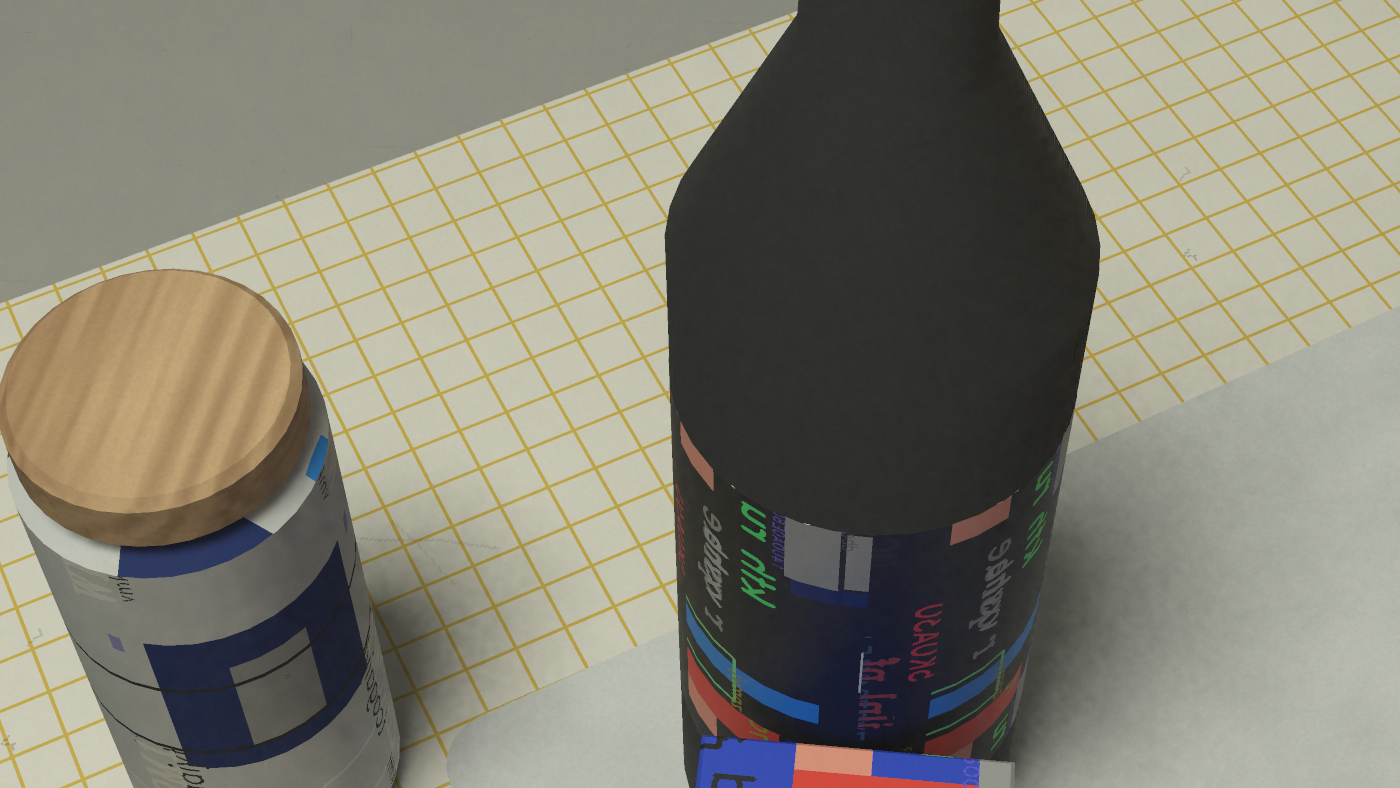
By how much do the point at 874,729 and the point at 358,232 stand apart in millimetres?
248

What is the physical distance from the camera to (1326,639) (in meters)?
0.604

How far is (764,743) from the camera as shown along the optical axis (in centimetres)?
50.7

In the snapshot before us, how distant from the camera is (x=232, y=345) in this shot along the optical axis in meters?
0.469

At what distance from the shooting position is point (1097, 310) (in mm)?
664

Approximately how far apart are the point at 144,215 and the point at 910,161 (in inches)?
62.06

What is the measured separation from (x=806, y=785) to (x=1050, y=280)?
0.134 m

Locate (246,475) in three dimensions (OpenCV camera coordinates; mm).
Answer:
(-82, 15, 454)

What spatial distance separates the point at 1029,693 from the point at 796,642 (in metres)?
0.133

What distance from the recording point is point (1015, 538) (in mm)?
465

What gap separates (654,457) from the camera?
2.093 ft

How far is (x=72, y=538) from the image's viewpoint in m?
0.464

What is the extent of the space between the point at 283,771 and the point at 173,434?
10.3 cm

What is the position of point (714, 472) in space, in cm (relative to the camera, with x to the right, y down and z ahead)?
(0.3, 1.4, 45.4)

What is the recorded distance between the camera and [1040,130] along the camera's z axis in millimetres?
411

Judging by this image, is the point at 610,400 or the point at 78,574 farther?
the point at 610,400

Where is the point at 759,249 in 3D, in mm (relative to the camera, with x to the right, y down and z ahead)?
(10, -24, 410)

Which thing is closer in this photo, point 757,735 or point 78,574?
point 78,574

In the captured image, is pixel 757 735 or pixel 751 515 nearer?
pixel 751 515

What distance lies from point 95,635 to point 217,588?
0.113 feet

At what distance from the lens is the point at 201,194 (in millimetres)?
1910

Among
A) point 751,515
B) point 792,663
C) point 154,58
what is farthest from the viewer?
point 154,58

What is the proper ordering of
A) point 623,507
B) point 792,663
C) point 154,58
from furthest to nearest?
point 154,58 → point 623,507 → point 792,663
